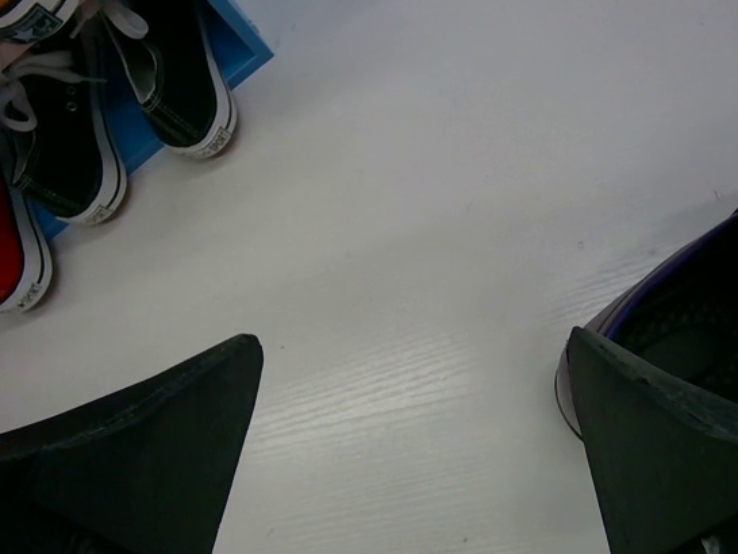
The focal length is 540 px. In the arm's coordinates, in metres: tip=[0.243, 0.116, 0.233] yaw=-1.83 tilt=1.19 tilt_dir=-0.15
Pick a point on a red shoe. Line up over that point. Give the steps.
Red shoe: at (15, 253)
Where the gripper would land: (514, 399)
Offset right in the image ≈ -0.383 m
Offset up in the image ≈ 0.122 m
Image right, in the arm's axes = (cos(yaw), sin(yaw)) = (cos(-1.83), sin(-1.83)) = (-0.256, -0.967)
Image up, in the arm's axes = (-sin(yaw), cos(yaw)) = (0.967, -0.256)
Move = offset right × image right + offset up × image up = -0.383 × (-0.256, -0.967) + 0.122 × (0.967, -0.256) = (0.216, 0.339) m
Goal = tip + move = (0.243, 0.116) + (0.216, 0.339) = (0.459, 0.455) m
Distance to move = √(0.216² + 0.339²) = 0.402 m
Lined up before moving (within 0.02 m)? 0.402 ≥ 0.02, so no
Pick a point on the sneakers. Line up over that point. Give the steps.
Sneakers: at (185, 84)
Where the gripper would land: (514, 399)
Offset right in the image ≈ -0.222 m
Offset up in the image ≈ 0.232 m
Image right, in the arm's axes = (cos(yaw), sin(yaw)) = (cos(-1.83), sin(-1.83)) = (-0.256, -0.967)
Image up, in the arm's axes = (-sin(yaw), cos(yaw)) = (0.967, -0.256)
Move = offset right × image right + offset up × image up = -0.222 × (-0.256, -0.967) + 0.232 × (0.967, -0.256) = (0.281, 0.155) m
Goal = tip + move = (0.243, 0.116) + (0.281, 0.155) = (0.524, 0.271) m
Distance to move = √(0.281² + 0.155²) = 0.321 m
Lined up before moving (within 0.02 m)? 0.321 ≥ 0.02, so no
